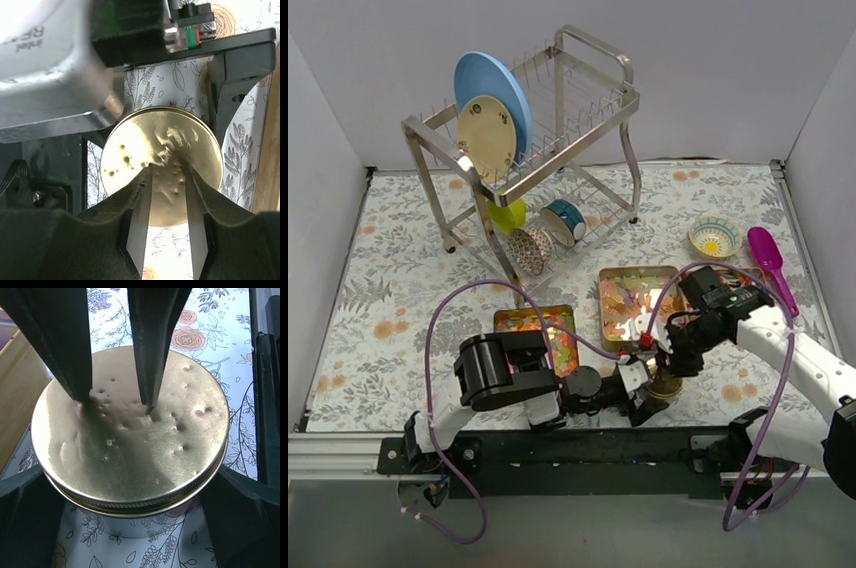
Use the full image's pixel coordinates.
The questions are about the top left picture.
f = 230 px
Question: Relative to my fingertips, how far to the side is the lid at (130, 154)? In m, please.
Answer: Left 0.025 m

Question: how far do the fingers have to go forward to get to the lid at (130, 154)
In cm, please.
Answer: 0.8 cm

